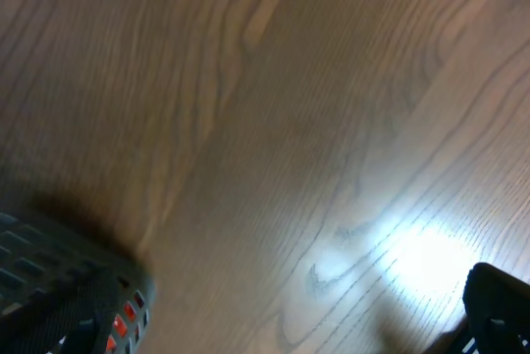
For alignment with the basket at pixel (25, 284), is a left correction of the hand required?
yes
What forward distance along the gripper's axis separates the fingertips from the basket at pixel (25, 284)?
0.154 m
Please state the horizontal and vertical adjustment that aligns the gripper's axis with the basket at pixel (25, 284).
left: 0.254 m, down: 0.146 m
